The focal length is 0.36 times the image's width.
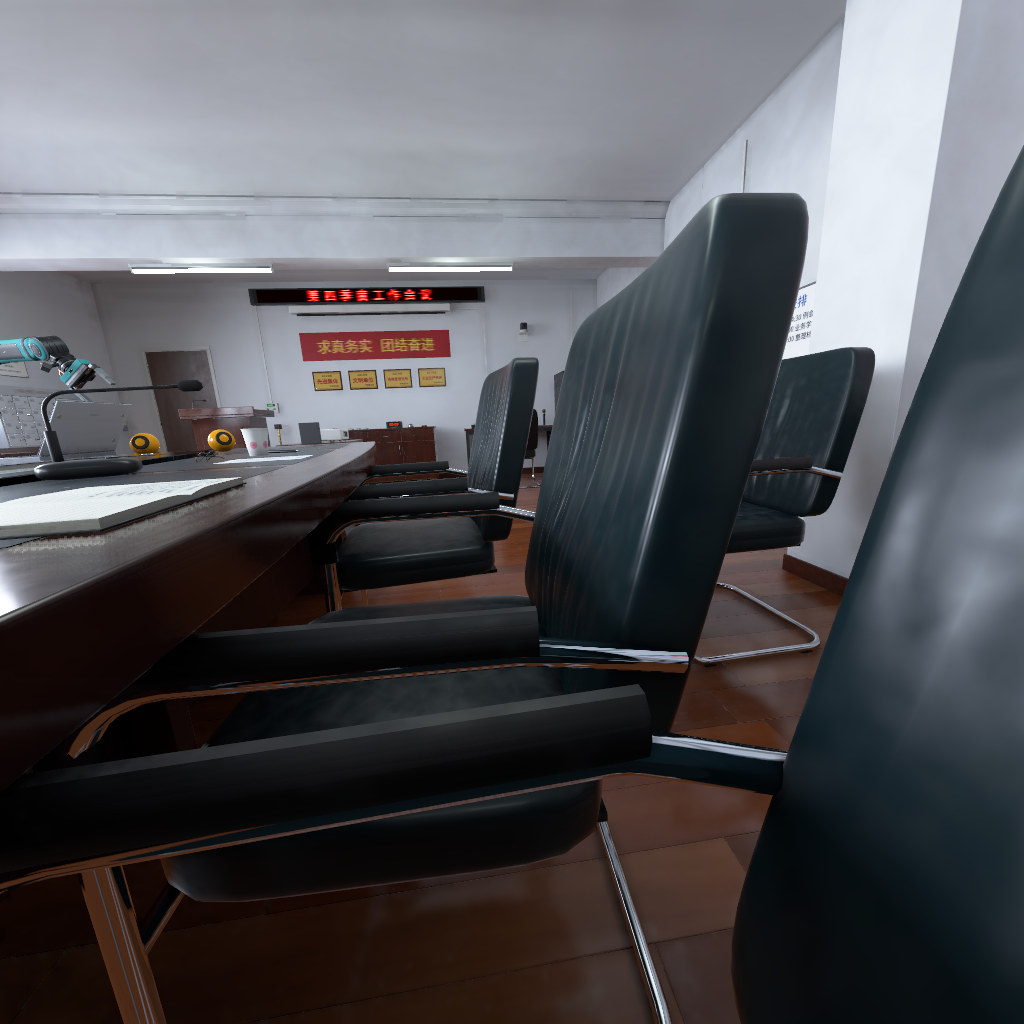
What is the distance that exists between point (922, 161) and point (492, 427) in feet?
5.789

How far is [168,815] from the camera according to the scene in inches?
7.32

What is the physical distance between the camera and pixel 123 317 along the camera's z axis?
214.29 inches

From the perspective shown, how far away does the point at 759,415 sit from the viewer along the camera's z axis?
1.081 ft

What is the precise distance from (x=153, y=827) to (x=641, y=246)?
5.020 meters

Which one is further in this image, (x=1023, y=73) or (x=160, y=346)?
(x=160, y=346)

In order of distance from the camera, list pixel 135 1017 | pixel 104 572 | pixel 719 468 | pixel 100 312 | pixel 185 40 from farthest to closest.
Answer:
pixel 100 312 → pixel 185 40 → pixel 135 1017 → pixel 719 468 → pixel 104 572

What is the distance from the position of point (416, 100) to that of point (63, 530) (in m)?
3.459

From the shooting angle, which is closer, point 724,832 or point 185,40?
point 724,832

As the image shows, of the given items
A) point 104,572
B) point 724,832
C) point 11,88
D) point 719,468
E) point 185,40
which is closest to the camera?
point 104,572

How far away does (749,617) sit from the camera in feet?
5.542

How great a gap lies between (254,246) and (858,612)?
4.943m

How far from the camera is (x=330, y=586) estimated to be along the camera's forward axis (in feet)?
2.914

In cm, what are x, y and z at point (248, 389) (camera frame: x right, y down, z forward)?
(-377.3, -175.4, 580.9)

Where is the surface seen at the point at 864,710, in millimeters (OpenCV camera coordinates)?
(166, 93, 191)

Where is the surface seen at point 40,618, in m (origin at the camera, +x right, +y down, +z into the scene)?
(-0.225, 0.051, 0.193)

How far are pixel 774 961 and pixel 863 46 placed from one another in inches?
108.62

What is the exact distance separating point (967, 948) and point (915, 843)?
0.096ft

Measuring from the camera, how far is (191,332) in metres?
5.575

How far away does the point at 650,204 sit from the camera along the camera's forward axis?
3.932 metres

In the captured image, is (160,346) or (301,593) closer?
(301,593)

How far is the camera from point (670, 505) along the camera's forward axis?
13.34 inches

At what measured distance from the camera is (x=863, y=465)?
1.702 m
